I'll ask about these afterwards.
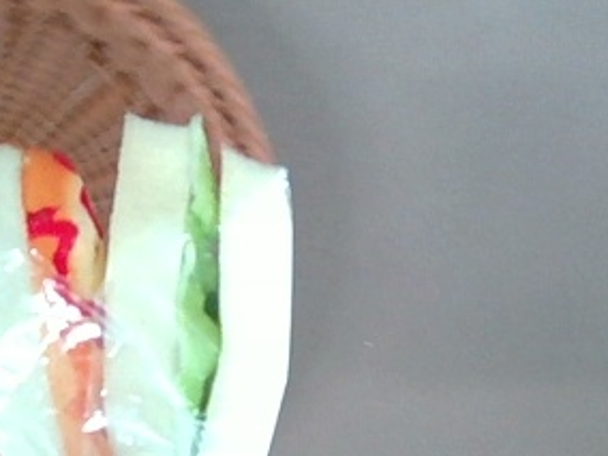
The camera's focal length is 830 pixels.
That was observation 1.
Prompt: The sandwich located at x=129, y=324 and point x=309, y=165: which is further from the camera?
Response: It would be point x=309, y=165.

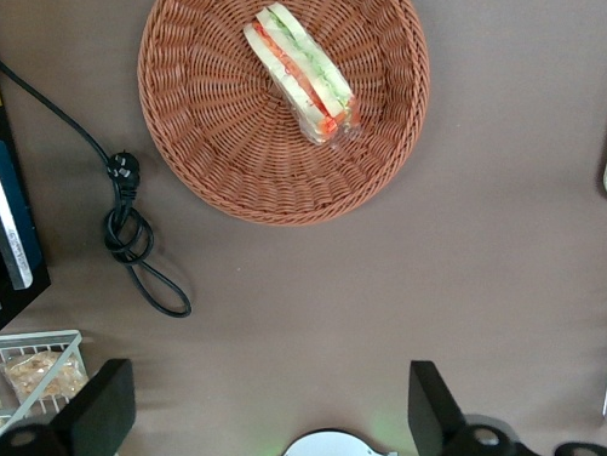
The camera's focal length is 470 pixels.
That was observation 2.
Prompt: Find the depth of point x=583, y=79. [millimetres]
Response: Somewhere near 507 millimetres.

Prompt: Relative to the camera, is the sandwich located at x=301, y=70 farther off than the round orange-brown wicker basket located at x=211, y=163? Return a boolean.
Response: False

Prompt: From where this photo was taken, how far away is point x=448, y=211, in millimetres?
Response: 570 millimetres or so.

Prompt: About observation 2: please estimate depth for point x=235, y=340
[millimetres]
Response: Roughly 651 millimetres.

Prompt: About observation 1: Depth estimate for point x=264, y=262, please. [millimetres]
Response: The depth is 136 millimetres.

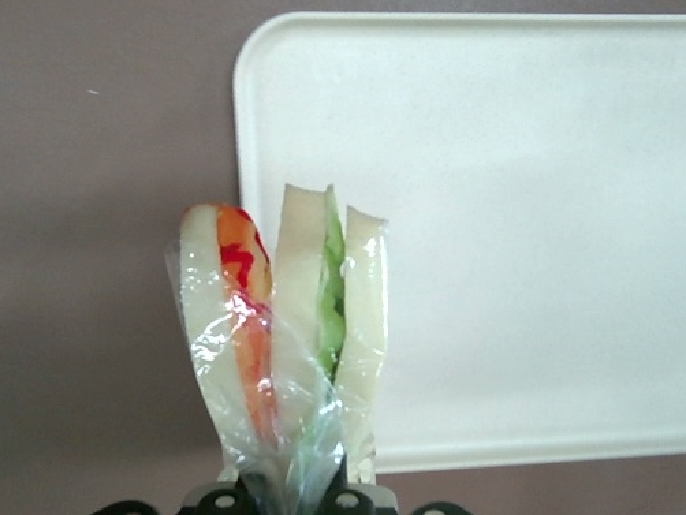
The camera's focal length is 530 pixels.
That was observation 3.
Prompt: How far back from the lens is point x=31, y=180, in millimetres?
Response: The depth is 277 millimetres.

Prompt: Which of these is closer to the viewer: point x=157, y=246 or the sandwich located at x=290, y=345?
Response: The nearer one is the sandwich located at x=290, y=345.

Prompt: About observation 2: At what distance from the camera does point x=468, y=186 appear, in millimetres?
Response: That's 557 millimetres.

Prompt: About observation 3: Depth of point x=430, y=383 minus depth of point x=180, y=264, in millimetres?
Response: Roughly 195 millimetres.

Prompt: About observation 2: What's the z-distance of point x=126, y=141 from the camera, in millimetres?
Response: 549 millimetres.

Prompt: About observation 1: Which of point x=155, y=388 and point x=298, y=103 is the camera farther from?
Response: Point x=298, y=103 is further.

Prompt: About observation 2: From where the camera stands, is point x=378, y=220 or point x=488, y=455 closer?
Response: Point x=488, y=455 is the nearer one.

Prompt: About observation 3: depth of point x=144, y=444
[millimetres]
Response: Approximately 326 millimetres.

